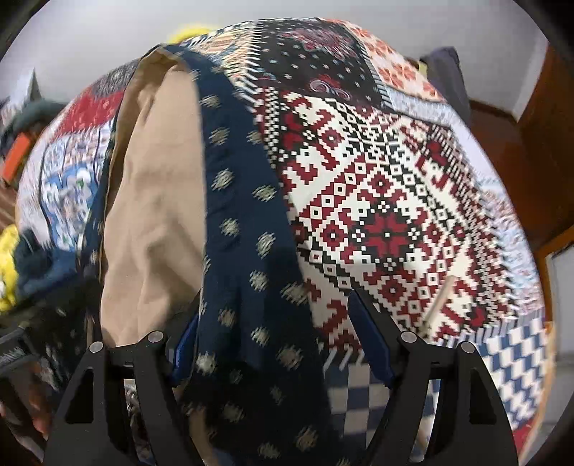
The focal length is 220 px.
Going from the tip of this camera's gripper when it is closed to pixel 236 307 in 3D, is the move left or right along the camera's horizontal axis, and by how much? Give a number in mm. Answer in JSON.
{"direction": "left", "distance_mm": 19}

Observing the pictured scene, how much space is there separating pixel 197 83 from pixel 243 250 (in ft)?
0.36

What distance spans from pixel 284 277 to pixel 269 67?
0.18 metres

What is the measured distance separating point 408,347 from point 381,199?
0.12m

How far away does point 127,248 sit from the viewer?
0.12 meters

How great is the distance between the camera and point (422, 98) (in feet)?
0.62

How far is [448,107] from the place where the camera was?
185 millimetres

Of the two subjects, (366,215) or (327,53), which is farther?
(327,53)

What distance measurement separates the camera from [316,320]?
4.92 inches

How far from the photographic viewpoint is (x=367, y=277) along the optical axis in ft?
0.46

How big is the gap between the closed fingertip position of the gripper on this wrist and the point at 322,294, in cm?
2.7

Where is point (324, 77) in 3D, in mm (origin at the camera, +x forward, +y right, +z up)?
(174, 45, 157)

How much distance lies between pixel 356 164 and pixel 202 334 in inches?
6.16

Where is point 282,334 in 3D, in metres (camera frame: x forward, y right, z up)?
(0.085, 0.001, -0.040)

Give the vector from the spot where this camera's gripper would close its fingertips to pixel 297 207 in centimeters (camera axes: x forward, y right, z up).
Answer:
(2.4, 1.2, 5.7)

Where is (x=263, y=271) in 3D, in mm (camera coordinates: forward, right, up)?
(93, -7, -15)

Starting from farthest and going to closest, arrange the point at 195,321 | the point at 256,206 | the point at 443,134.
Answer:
the point at 443,134 > the point at 256,206 > the point at 195,321

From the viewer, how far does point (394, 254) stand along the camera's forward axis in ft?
0.47

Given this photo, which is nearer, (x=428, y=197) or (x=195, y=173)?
(x=195, y=173)

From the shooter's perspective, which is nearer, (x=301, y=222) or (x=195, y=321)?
(x=195, y=321)

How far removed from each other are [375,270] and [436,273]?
49 millimetres

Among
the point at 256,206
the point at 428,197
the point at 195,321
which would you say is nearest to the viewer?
the point at 195,321

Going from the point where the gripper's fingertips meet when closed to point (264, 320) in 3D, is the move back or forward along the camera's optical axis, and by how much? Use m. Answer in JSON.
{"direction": "back", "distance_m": 0.044}

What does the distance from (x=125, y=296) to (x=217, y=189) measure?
9.2 centimetres

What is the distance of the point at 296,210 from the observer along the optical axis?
153 mm

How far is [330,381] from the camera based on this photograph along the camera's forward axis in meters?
0.10

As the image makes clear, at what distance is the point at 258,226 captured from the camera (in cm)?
10.1
